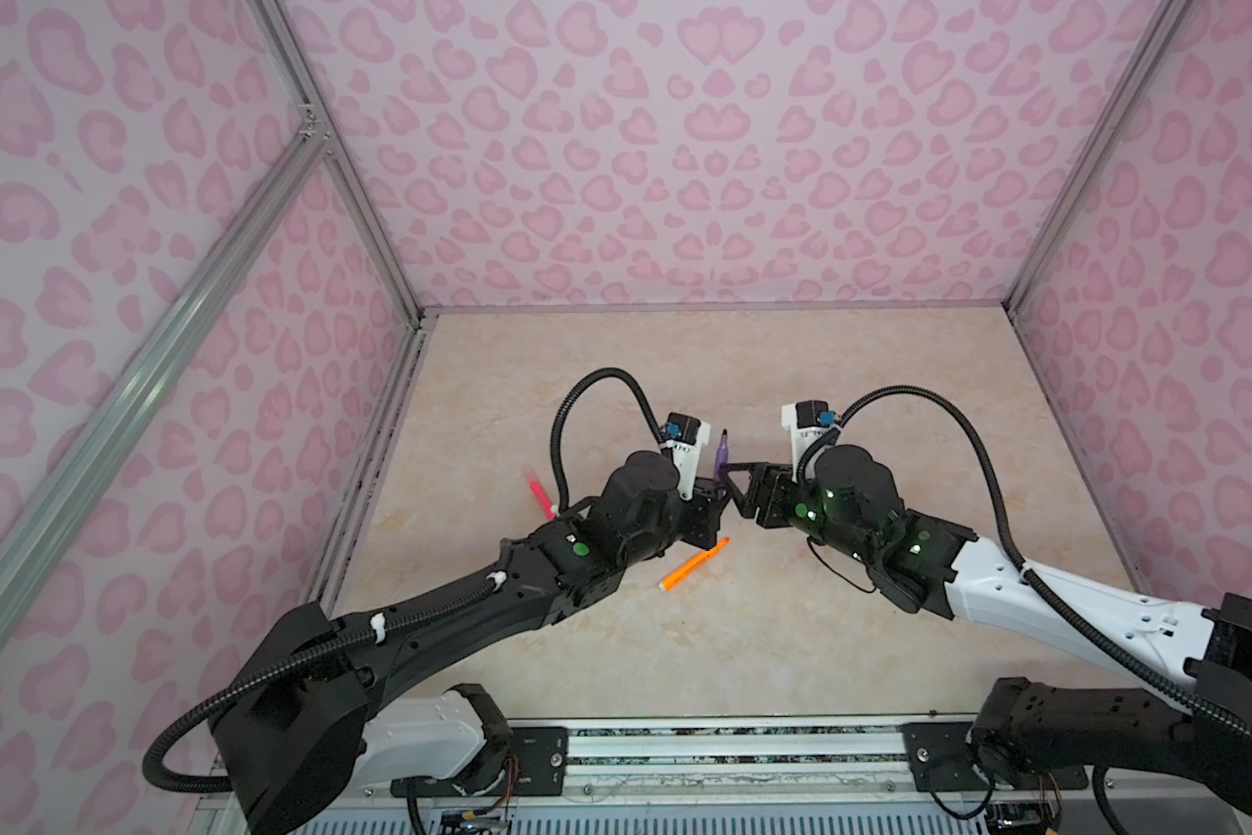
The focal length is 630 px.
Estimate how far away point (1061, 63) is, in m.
0.909
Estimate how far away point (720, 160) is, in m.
1.035
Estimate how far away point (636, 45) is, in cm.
89.4
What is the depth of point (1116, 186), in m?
0.994
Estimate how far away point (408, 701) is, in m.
0.573
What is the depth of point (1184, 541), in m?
0.875
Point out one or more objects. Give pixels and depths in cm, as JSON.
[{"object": "aluminium base rail", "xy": [608, 761], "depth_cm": 76.1}]
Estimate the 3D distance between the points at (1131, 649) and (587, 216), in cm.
94.4
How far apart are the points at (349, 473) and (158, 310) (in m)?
0.444
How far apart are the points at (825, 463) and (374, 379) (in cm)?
88.5
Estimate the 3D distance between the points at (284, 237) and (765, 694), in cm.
90.8
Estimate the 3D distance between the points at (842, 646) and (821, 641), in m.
0.027
